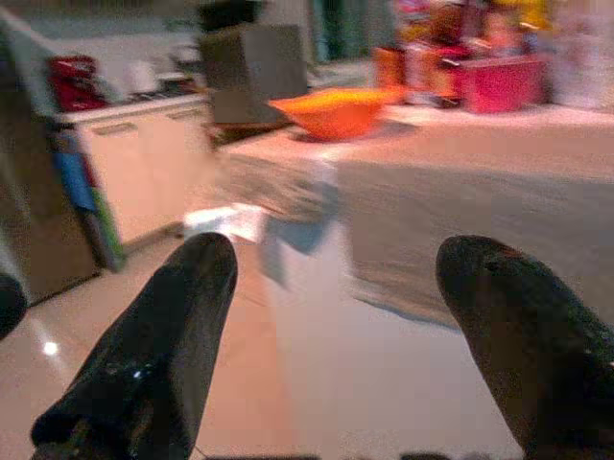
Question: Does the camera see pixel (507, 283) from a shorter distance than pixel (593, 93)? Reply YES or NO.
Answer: YES

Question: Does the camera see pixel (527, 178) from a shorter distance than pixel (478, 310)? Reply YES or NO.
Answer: NO

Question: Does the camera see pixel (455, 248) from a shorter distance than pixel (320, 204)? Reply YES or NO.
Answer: YES

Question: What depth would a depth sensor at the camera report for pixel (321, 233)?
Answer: The camera is 46.6 centimeters from pixel (321, 233).

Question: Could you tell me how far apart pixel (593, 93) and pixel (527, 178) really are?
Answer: 31.3 centimeters or so.

